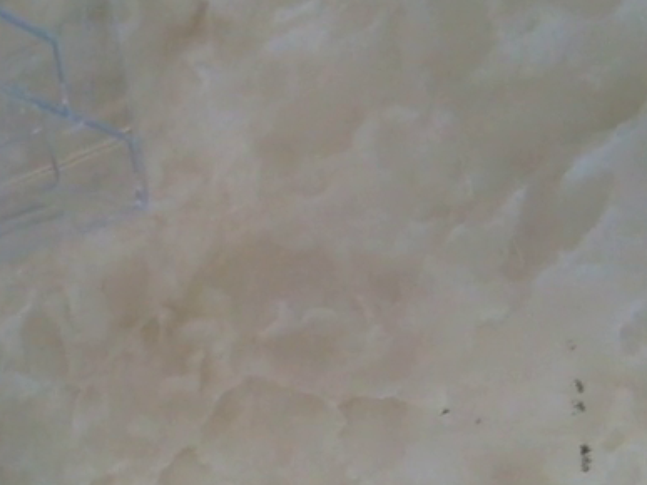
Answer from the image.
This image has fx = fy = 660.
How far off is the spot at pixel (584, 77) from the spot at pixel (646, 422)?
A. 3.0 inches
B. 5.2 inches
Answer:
A
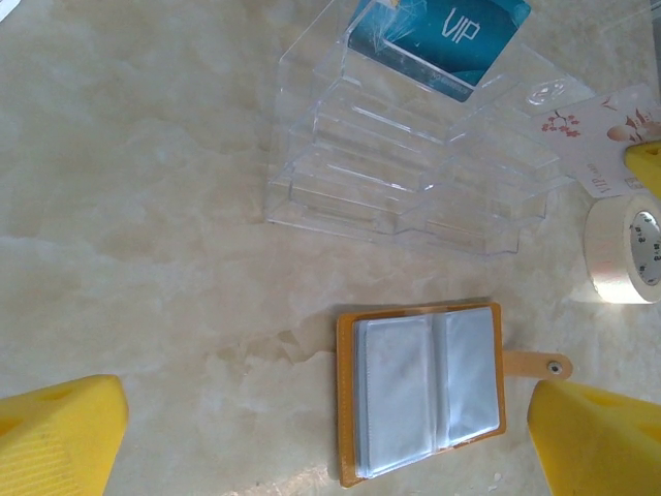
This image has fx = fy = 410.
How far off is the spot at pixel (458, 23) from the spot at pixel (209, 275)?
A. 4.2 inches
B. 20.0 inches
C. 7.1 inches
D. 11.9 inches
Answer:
C
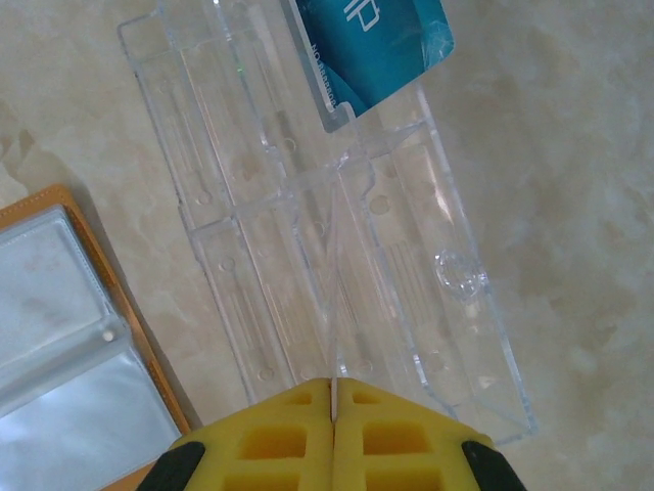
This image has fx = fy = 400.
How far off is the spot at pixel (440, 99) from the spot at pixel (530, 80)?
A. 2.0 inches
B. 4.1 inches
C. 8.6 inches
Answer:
A
